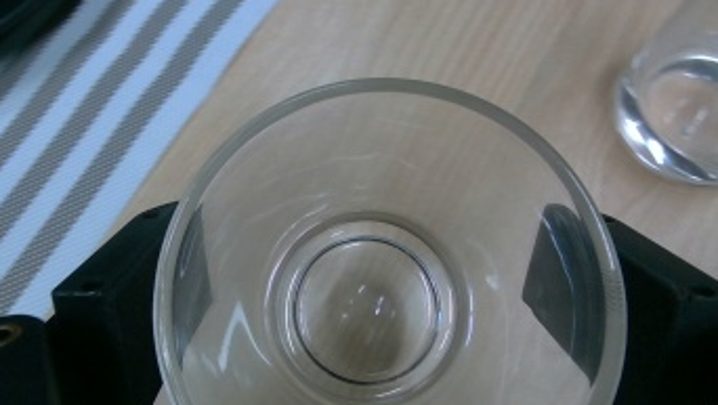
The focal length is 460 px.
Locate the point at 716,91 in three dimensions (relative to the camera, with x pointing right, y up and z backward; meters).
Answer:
(0.146, 0.045, -0.197)

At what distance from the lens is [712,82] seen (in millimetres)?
197

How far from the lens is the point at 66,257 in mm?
179

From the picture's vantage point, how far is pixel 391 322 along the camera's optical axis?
0.14 metres

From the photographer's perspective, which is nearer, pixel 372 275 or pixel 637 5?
pixel 372 275

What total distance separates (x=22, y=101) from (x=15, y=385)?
19.8 centimetres

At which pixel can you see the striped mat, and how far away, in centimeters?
[40, 139], 19.3 centimeters

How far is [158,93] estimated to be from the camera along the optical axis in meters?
0.20

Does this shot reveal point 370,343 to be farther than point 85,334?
Yes

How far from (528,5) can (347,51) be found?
3.35 inches

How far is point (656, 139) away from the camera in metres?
0.19

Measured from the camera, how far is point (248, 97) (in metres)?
0.20

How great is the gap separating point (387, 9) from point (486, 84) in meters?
0.06

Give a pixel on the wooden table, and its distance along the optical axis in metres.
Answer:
(471, 34), 0.210 metres

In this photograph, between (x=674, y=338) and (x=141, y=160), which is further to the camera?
(x=141, y=160)

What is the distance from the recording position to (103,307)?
0.202 feet

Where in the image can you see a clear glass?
[387, 278]

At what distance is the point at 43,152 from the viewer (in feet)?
0.63

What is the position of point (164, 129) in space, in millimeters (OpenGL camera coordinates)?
(-85, 32, -195)

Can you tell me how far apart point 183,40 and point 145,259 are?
167 mm
